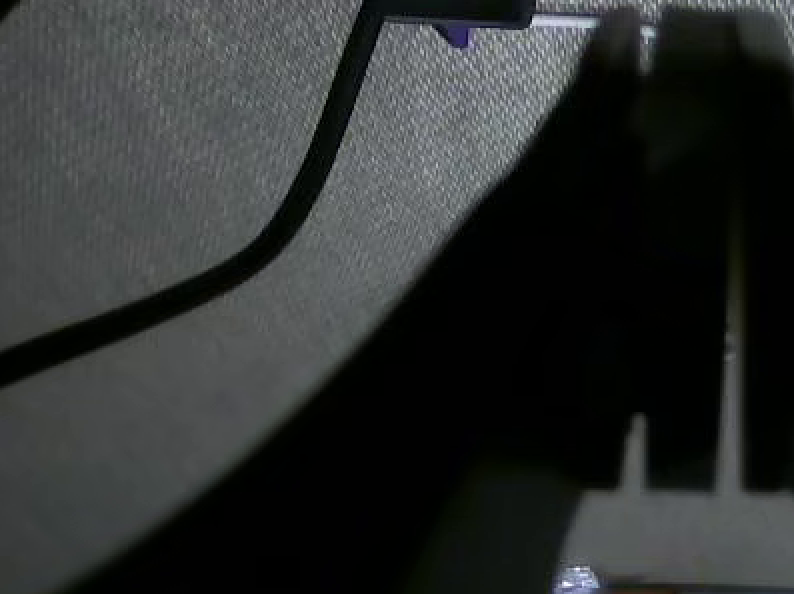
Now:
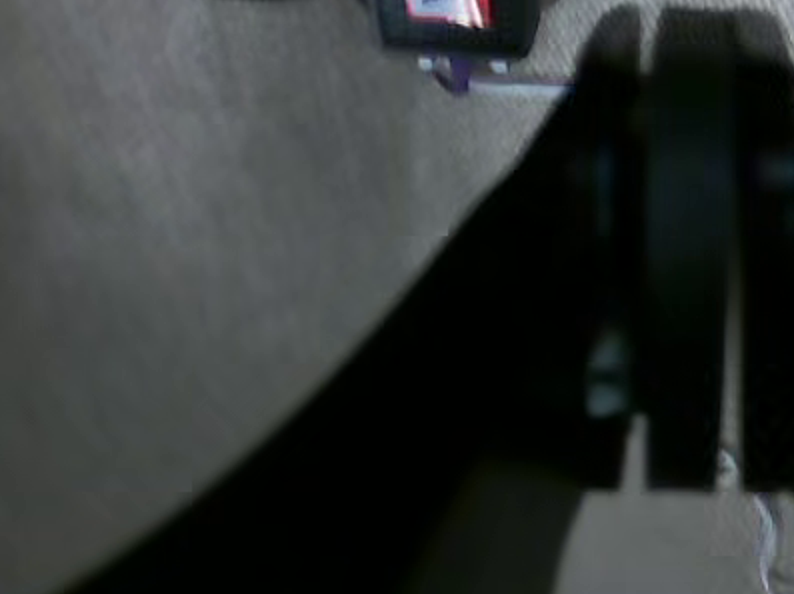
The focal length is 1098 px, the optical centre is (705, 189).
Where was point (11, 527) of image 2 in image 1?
[55, 384]
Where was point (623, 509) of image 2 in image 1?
hidden
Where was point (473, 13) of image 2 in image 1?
out of view
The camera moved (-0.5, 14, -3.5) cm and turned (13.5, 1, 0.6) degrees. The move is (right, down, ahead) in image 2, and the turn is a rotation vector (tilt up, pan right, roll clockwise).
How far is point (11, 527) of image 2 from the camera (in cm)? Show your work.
Same point in image 1: (55, 384)
Lens distortion: small
Without the rotation = (55, 384) rotated by (-13.5, -1, -0.6) degrees = (-18, 680)
Parallax in y = 680 - 527 = 153 px
Pixels from centre = 680 - 189 = 491 px
Depth = (focal length * move down - pixels from centre * move ahead) / parallax = (1098 * 14 - 491 * (-3.5)) / 153 = (15372 - (-1718.5)) / 153 = 17090.5 / 153 = 111.7 cm
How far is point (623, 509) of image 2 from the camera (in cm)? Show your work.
Same point in image 1: hidden, so can't triangulate
Depth: about 110.8 cm
